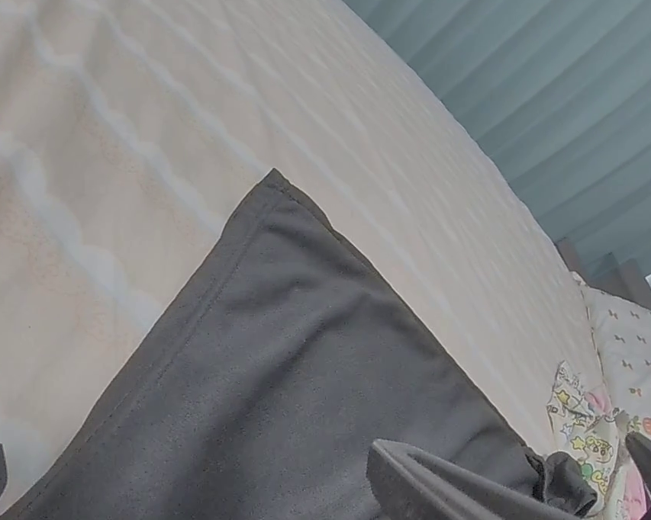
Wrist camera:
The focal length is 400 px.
Camera distance of the spot at (255, 148) in m? Tell me briefly.

The camera is 0.286 m from the spot at (255, 148).

What's the z-distance of the spot at (317, 200) from the camera in m? Tell me briefly.

I'd estimate 0.312 m.

which is deeper the spot at (455, 224) or the spot at (207, 155)
Tell me briefly.

The spot at (455, 224) is farther.

Now determine: the spot at (265, 107) or the spot at (88, 291), which is farther from the camera? Tell me briefly.

The spot at (265, 107) is the more distant one.

Camera-to-spot at (59, 251) range in m? Tell me briefly.

The depth is 0.138 m.

